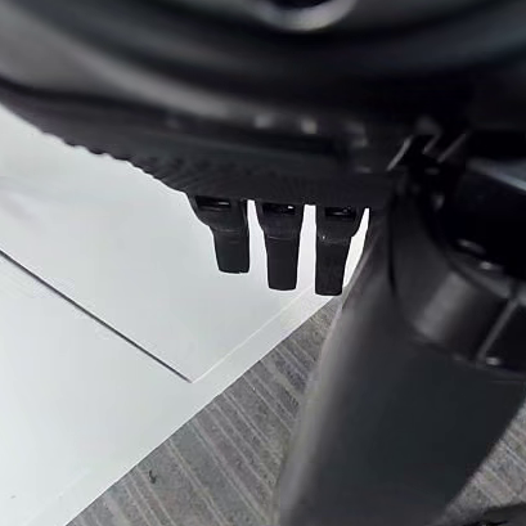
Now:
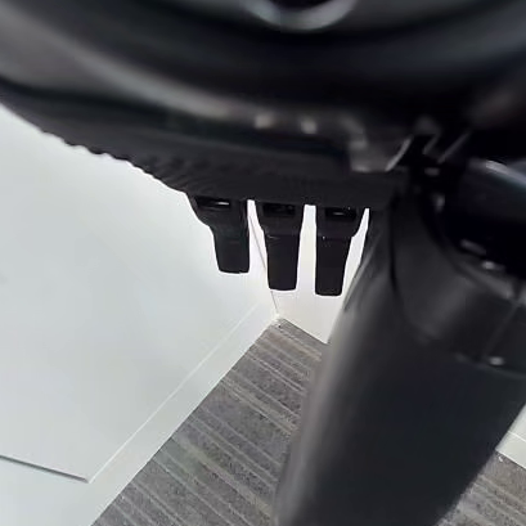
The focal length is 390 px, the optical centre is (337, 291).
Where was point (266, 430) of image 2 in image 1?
hidden
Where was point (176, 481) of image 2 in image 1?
[261, 399]
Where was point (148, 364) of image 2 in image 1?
[255, 287]
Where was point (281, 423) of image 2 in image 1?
hidden
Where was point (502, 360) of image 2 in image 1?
on the gripper
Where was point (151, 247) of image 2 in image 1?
hidden
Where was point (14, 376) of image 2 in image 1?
[154, 274]
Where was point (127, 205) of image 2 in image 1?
hidden
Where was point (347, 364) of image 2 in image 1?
on the gripper
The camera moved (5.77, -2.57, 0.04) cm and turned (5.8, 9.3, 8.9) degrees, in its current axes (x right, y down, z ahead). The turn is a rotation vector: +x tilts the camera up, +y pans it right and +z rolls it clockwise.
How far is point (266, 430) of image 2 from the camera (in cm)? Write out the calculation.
In image 1: hidden, so can't triangulate
Depth by eye: about 71.0 cm
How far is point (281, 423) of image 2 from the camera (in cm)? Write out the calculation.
In image 1: hidden, so can't triangulate
Depth by eye: about 71.7 cm
